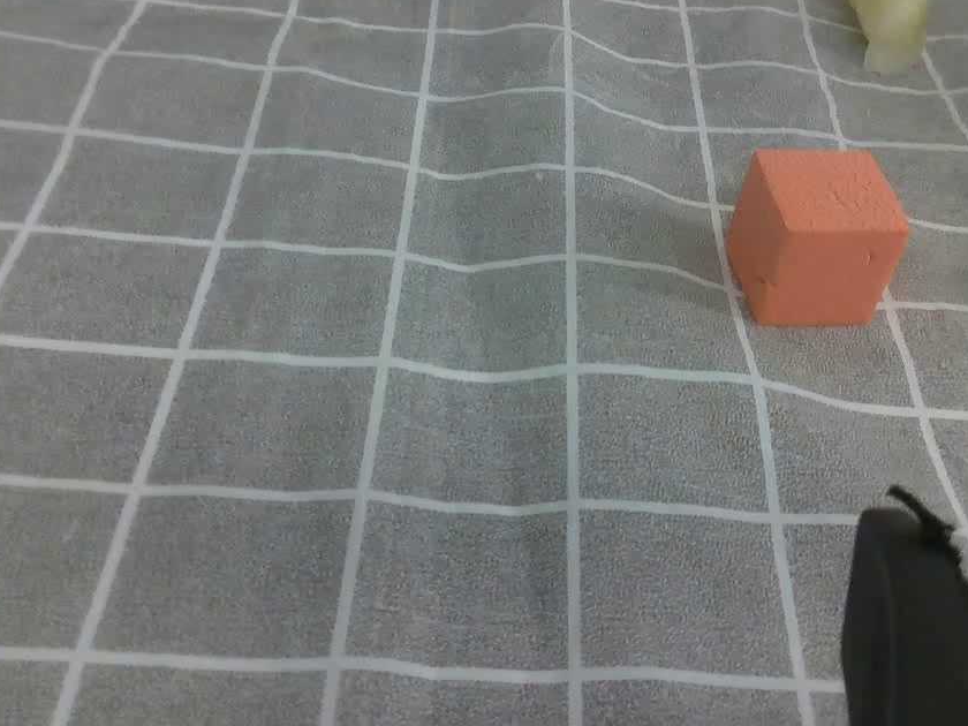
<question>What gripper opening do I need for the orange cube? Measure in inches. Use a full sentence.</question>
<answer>To grasp the orange cube, the gripper must open about 2.0 inches.</answer>
